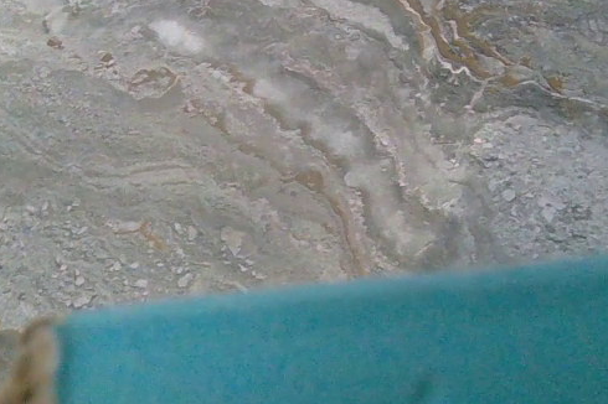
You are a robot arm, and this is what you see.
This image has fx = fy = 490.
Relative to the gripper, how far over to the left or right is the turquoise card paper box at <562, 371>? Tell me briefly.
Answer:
Estimate: 5.7 cm right.
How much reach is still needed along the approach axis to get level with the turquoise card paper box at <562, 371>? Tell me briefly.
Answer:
About 1.7 cm along the axis.
